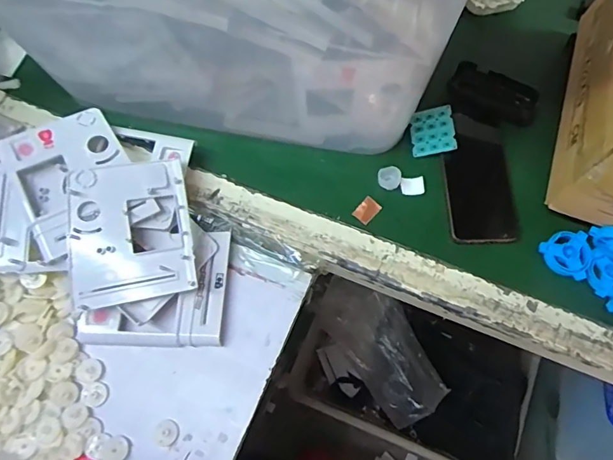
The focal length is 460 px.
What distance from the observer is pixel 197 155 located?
1.720 ft

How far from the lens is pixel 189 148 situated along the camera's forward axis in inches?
20.49

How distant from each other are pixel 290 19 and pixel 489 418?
66.4 cm

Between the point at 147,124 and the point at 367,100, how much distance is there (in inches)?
10.40

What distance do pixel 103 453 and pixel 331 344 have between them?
627 millimetres

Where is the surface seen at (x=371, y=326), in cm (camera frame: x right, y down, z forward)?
(13.3, 19.5, 93.2)

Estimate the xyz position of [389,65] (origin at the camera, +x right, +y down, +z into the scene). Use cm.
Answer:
(7.4, -14.7, 41.1)

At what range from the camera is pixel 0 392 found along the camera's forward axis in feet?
1.501

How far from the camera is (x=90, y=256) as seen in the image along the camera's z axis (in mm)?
468

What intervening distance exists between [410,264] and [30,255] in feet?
1.262

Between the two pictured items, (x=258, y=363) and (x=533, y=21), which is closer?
(x=258, y=363)

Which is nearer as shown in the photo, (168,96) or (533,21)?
(168,96)

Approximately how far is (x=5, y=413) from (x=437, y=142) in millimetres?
525

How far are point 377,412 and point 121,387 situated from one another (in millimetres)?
704

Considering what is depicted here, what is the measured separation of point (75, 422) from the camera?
1.487 feet

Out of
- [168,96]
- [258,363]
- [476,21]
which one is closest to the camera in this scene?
[258,363]

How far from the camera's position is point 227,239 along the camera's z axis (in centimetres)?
50.4

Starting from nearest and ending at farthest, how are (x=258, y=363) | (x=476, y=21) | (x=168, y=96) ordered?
1. (x=258, y=363)
2. (x=168, y=96)
3. (x=476, y=21)

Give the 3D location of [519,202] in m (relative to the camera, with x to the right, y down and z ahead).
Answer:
(0.241, -0.031, 0.511)

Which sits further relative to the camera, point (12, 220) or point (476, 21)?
point (476, 21)

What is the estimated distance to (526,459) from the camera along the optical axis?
1.008 metres

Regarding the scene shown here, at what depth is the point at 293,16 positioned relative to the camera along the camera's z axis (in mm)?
378

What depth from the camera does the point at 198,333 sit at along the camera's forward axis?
0.475 m
